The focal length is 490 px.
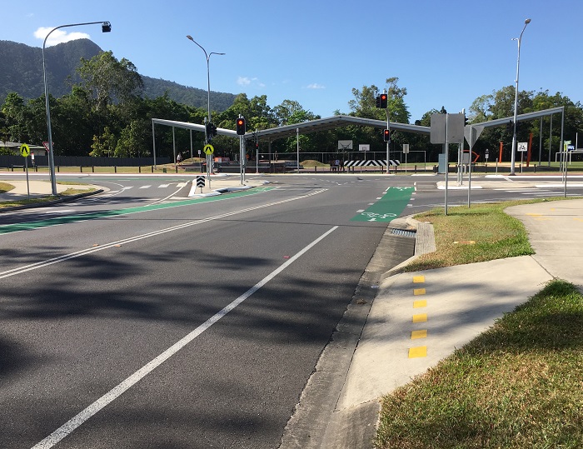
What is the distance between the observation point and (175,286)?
739 centimetres

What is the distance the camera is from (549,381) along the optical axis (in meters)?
3.49

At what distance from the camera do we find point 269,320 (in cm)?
595

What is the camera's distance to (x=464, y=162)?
89.8ft

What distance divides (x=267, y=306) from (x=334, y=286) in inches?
58.7

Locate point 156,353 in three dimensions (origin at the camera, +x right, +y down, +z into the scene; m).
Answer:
(-1.37, 1.31, 4.93)

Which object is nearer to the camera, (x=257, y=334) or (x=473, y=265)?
(x=257, y=334)

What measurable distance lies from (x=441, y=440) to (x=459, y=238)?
7.72m

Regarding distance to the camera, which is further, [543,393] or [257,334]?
[257,334]

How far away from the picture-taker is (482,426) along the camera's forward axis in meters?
3.04

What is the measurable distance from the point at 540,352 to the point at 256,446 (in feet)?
7.94

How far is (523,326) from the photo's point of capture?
15.3 ft

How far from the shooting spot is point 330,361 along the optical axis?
4.90m

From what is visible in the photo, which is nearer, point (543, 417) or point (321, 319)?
point (543, 417)

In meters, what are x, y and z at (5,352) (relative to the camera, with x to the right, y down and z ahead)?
(-2.88, 1.29, 4.89)

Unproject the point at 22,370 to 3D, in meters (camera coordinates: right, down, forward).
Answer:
(-2.49, 1.35, 4.51)

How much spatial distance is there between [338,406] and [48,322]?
3751mm

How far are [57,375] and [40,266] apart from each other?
4881 mm

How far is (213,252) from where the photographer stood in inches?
390

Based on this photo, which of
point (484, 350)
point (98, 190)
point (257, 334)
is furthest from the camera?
point (98, 190)

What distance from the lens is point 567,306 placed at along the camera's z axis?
5.02 meters

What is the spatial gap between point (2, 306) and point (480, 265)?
22.7 feet

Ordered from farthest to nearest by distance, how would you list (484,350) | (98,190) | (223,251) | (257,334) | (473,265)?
1. (98,190)
2. (223,251)
3. (473,265)
4. (257,334)
5. (484,350)
